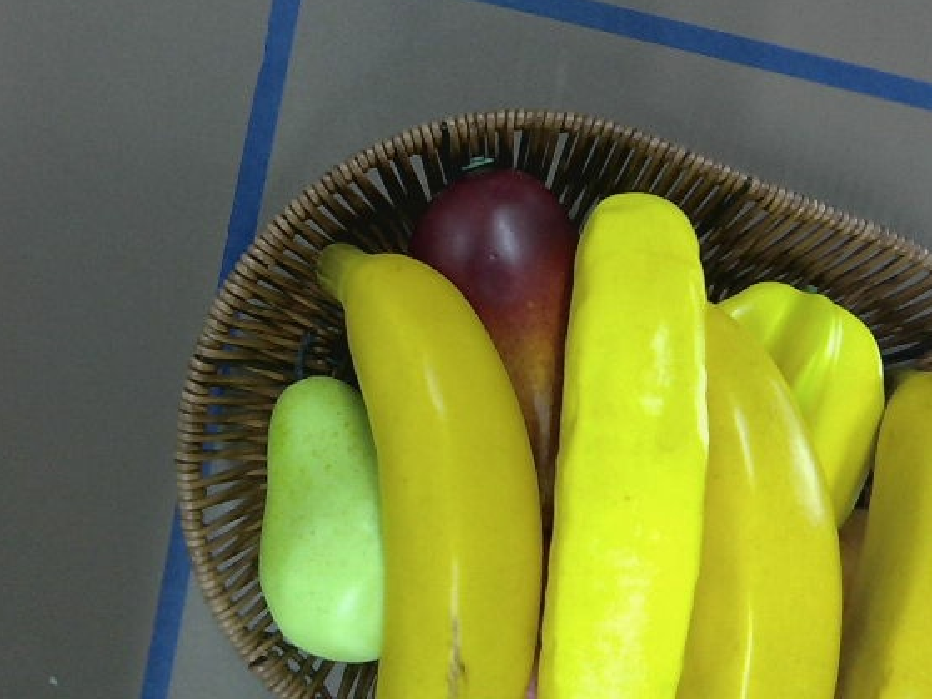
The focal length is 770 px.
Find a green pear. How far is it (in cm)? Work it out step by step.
Pixel: (319, 516)
Edge pixels: (321, 377), (321, 658)
Apparent size = 658 − 377 = 281 px
Actual size ≈ 8.8 cm
Depth = focal length × actual size / apparent size = 770 × 8.8 / 281 = 24.1 cm
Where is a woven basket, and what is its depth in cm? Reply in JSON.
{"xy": [242, 349], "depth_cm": 26.2}
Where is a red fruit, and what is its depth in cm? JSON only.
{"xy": [504, 257], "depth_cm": 23.7}
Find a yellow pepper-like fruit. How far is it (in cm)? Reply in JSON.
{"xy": [817, 359], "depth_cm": 25.2}
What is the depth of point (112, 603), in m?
0.299
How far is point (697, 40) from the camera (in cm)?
29.6
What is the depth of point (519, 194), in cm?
24.5
